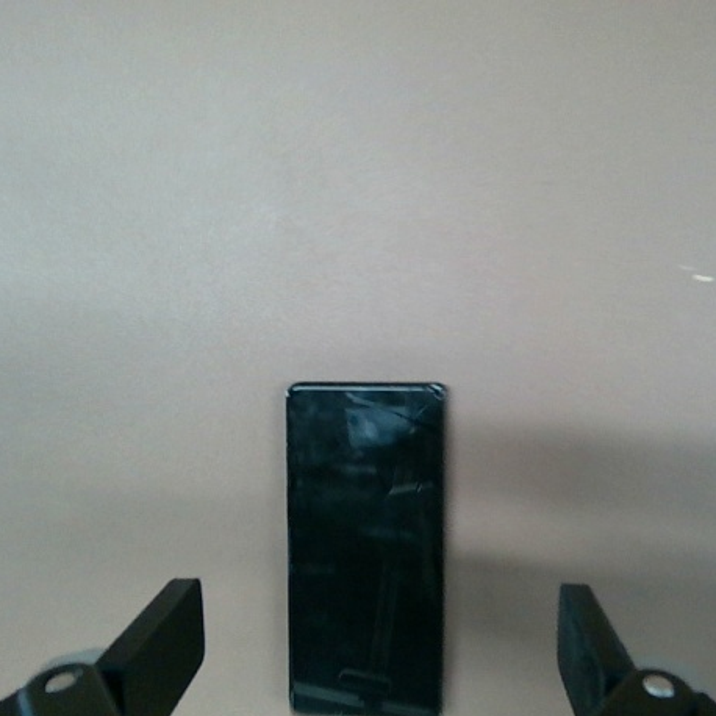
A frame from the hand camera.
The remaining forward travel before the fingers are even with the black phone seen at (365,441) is 110 mm.
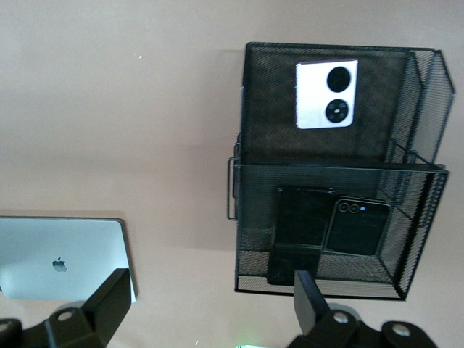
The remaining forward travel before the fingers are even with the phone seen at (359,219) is 197 mm.
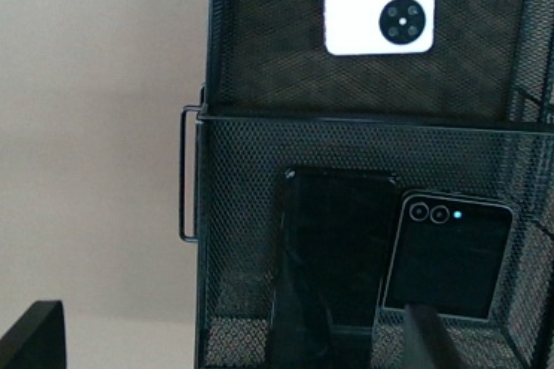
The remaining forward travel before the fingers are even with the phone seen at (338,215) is 196 mm.
